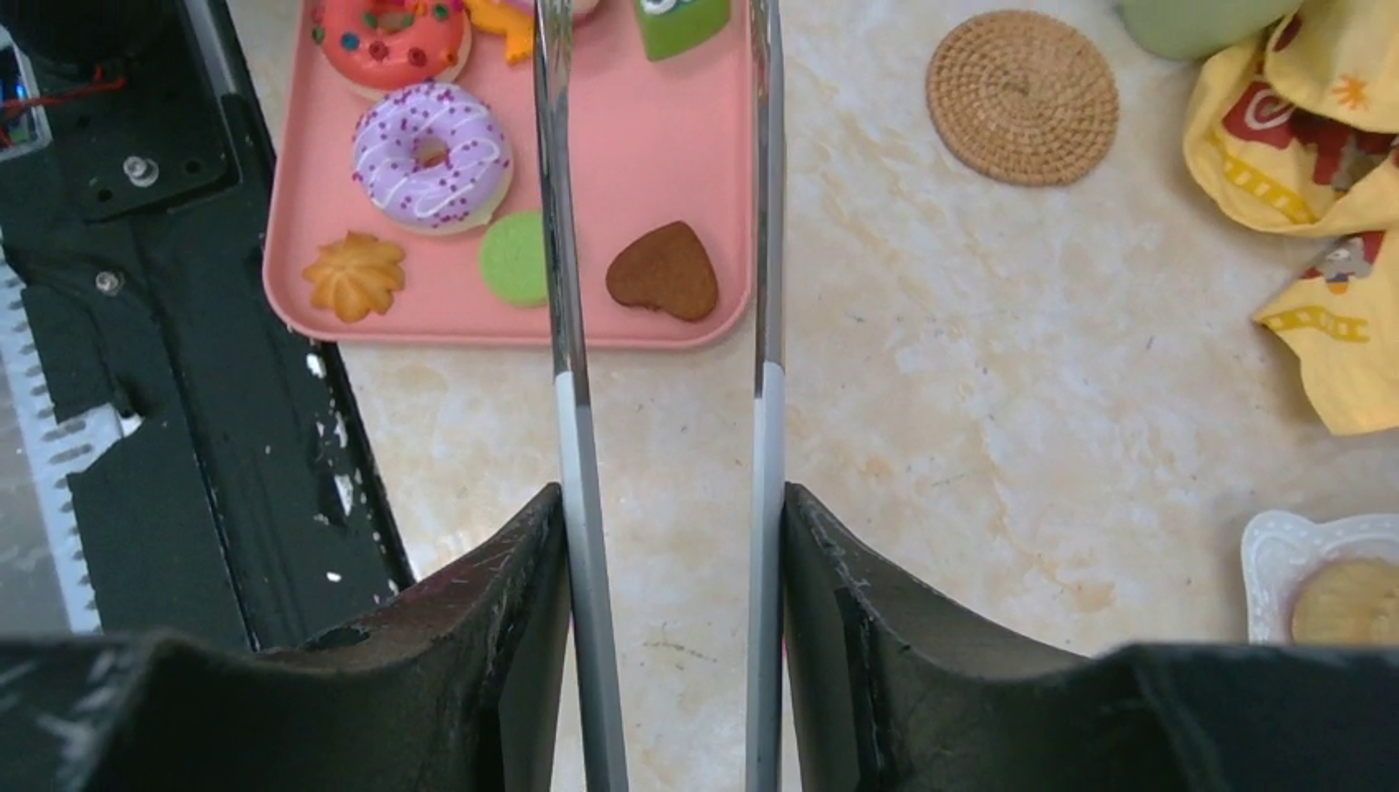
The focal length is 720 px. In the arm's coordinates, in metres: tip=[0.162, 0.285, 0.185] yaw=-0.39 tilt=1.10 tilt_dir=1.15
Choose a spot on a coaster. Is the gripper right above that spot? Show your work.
Coaster: pixel (1022, 91)
Going straight down, the gripper lands at: (663, 534)
Offset right in the picture: about 0.177 m
Offset up in the picture: about 0.223 m
Picture right, in the arm's axes = (cos(yaw), sin(yaw)) = (cos(-0.39), sin(-0.39)) = (0.925, -0.380)
Picture up, in the arm's axes = (-sin(yaw), cos(yaw)) = (0.380, 0.925)
Move = offset right * picture right + offset up * picture up = 0.177 * (0.925, -0.380) + 0.223 * (0.380, 0.925) = (0.248, 0.139) m
Target = tip + move = (0.162, 0.285) + (0.248, 0.139) = (0.410, 0.424) m
Length of the move = sqrt(0.248^2 + 0.139^2) = 0.284 m
Lined up (within 0.02 m)? 0.284 >= 0.02, so no
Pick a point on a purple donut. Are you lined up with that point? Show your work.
Purple donut: pixel (434, 160)
Going straight down, the gripper lands at: (663, 534)
Offset right in the picture: about -0.112 m
Offset up in the picture: about 0.171 m
Picture right, in the arm's axes = (cos(yaw), sin(yaw)) = (cos(-0.39), sin(-0.39)) = (0.925, -0.380)
Picture up, in the arm's axes = (-sin(yaw), cos(yaw)) = (0.380, 0.925)
Move = offset right * picture right + offset up * picture up = -0.112 * (0.925, -0.380) + 0.171 * (0.380, 0.925) = (-0.039, 0.201) m
Target = tip + move = (0.162, 0.285) + (-0.039, 0.201) = (0.123, 0.486) m
Length of the move = sqrt((-0.039)^2 + 0.201^2) = 0.205 m
Lined up (within 0.02 m)? 0.205 >= 0.02, so no
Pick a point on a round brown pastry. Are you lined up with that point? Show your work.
Round brown pastry: pixel (357, 273)
Going straight down, the gripper lands at: (663, 534)
Offset right in the picture: about -0.141 m
Offset up in the picture: about 0.114 m
Picture right, in the arm's axes = (cos(yaw), sin(yaw)) = (cos(-0.39), sin(-0.39)) = (0.925, -0.380)
Picture up, in the arm's axes = (-sin(yaw), cos(yaw)) = (0.380, 0.925)
Move = offset right * picture right + offset up * picture up = -0.141 * (0.925, -0.380) + 0.114 * (0.380, 0.925) = (-0.087, 0.159) m
Target = tip + move = (0.162, 0.285) + (-0.087, 0.159) = (0.075, 0.444) m
Length of the move = sqrt((-0.087)^2 + 0.159^2) = 0.181 m
Lined up (within 0.02 m)? 0.181 >= 0.02, so no
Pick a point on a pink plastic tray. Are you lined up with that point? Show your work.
Pink plastic tray: pixel (657, 114)
Going straight down, the gripper lands at: (663, 534)
Offset right in the picture: about -0.007 m
Offset up in the picture: about 0.202 m
Picture right, in the arm's axes = (cos(yaw), sin(yaw)) = (cos(-0.39), sin(-0.39)) = (0.925, -0.380)
Picture up, in the arm's axes = (-sin(yaw), cos(yaw)) = (0.380, 0.925)
Move = offset right * picture right + offset up * picture up = -0.007 * (0.925, -0.380) + 0.202 * (0.380, 0.925) = (0.070, 0.190) m
Target = tip + move = (0.162, 0.285) + (0.070, 0.190) = (0.232, 0.475) m
Length of the move = sqrt(0.070^2 + 0.190^2) = 0.202 m
Lined up (within 0.02 m)? 0.202 >= 0.02, so no
